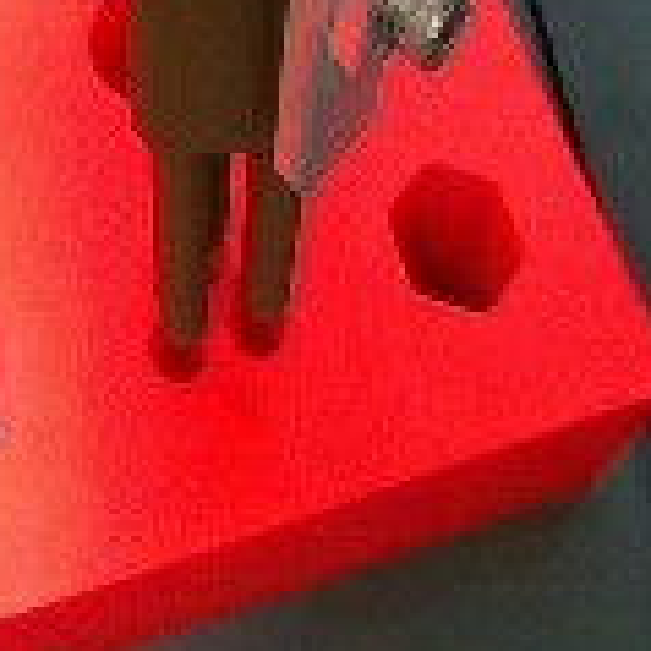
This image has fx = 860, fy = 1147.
viewer distance to the surface at [511, 309] = 22.9 cm
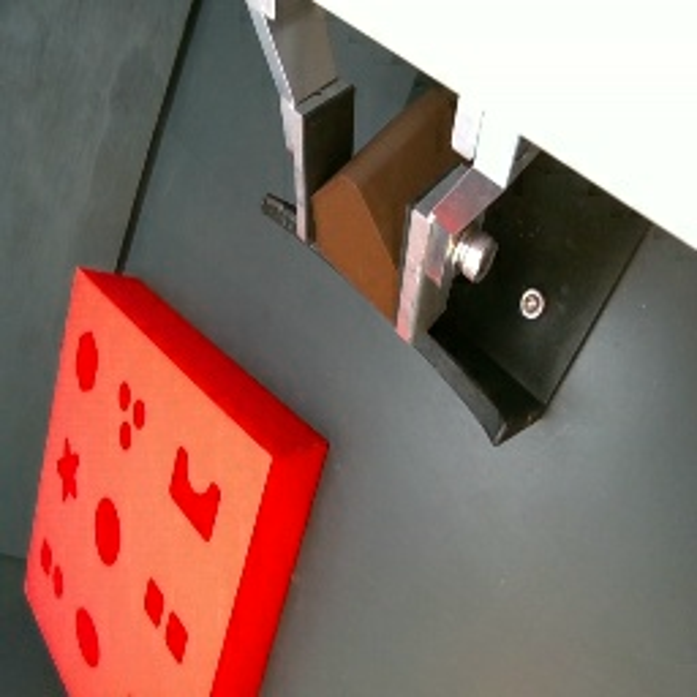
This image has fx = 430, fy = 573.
viewer distance to the surface at [616, 181] = 6.5 cm
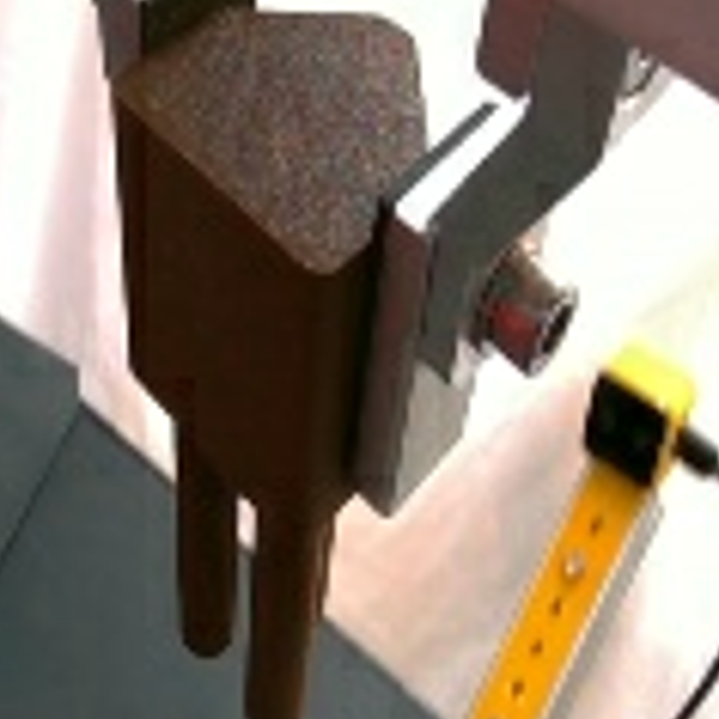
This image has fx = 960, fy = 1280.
viewer distance to the surface at [228, 368] = 12.5 cm
